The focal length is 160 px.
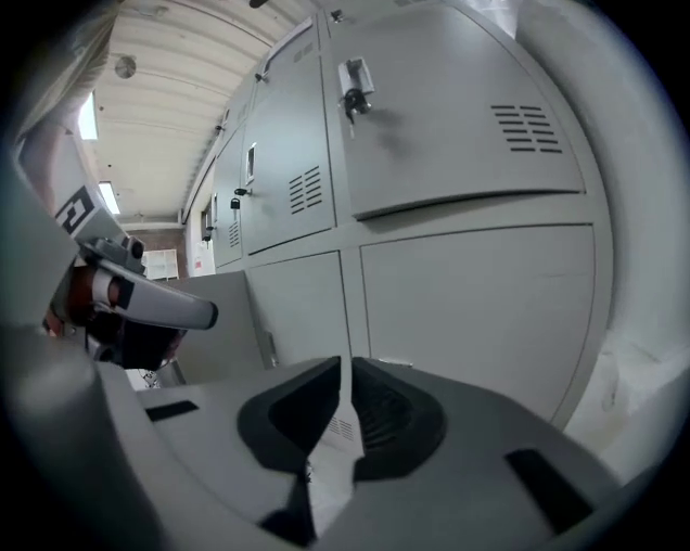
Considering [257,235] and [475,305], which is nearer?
[475,305]

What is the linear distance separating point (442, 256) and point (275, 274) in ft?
0.89

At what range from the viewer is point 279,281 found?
0.29 m

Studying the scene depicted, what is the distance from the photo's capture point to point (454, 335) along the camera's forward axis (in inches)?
5.68

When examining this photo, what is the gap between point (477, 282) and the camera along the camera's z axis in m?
0.13

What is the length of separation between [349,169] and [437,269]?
149mm

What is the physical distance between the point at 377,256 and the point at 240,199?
390 millimetres

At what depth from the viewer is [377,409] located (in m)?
0.07

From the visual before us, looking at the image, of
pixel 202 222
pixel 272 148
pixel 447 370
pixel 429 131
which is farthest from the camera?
pixel 202 222

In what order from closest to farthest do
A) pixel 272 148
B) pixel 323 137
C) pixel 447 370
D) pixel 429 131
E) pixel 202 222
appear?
1. pixel 429 131
2. pixel 447 370
3. pixel 323 137
4. pixel 272 148
5. pixel 202 222

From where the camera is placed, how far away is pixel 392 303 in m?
0.18

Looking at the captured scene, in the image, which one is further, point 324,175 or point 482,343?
point 324,175

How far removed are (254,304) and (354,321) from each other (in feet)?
0.90

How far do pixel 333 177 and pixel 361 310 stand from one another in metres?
0.18

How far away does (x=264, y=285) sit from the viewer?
32.2 centimetres

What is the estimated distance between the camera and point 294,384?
0.07 m

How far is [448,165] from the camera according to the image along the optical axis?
122 millimetres

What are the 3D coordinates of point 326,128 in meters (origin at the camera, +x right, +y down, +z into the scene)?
(-0.029, -0.223, 0.198)

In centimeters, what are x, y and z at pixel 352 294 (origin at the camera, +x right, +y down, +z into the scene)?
(0.9, 2.4, 20.7)

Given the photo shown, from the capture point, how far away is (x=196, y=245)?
129.3cm

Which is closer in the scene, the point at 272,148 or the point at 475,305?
the point at 475,305

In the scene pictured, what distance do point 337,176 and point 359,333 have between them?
210 mm

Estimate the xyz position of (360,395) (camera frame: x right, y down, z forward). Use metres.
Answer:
(0.010, 0.076, 0.090)
